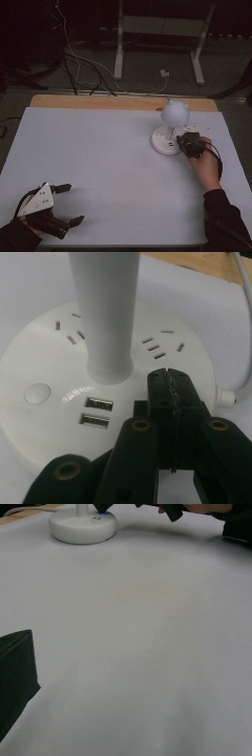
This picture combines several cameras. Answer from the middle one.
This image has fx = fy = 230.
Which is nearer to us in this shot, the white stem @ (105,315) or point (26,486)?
The white stem @ (105,315).
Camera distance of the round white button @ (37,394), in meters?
0.114m.
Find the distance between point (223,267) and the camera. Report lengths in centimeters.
26.4cm.
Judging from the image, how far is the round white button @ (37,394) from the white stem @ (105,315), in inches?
2.2in.
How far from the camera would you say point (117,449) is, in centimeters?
6.2cm.
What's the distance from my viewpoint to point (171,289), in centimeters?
20.8cm.
